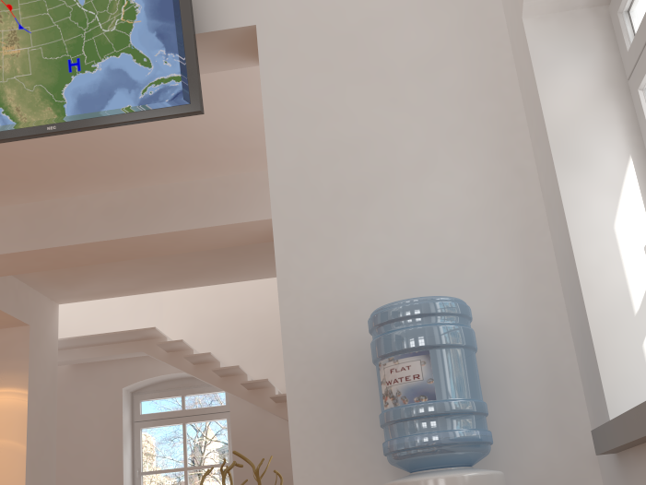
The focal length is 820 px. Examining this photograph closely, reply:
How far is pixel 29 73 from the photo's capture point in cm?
367

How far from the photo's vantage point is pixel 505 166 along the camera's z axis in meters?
3.42

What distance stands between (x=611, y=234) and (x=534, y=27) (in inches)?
35.7

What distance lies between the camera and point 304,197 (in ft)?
11.4

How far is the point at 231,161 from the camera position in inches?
238

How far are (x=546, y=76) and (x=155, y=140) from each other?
10.3 feet

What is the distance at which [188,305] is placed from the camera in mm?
10115

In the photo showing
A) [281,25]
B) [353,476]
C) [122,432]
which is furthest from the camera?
[122,432]

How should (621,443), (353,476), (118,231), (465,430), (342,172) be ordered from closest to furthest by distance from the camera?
(621,443)
(465,430)
(353,476)
(342,172)
(118,231)

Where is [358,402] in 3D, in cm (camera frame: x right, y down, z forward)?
(14, 62, 317)

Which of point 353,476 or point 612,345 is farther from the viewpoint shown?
point 353,476

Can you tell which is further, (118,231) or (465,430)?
(118,231)

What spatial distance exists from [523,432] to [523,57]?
4.91 ft

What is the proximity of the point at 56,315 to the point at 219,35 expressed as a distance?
590 centimetres

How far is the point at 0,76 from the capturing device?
3.67 metres

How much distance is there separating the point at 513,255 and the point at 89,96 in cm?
197

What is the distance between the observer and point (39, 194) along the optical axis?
20.4 feet

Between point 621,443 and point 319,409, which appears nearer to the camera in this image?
point 621,443

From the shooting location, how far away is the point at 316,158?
3.52 meters

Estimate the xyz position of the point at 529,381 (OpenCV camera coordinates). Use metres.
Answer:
(0.78, 0.53, 3.13)

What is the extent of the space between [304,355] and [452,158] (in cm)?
103

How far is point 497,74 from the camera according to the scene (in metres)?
3.56

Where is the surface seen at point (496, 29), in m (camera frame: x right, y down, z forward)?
(0.77, -0.94, 3.63)
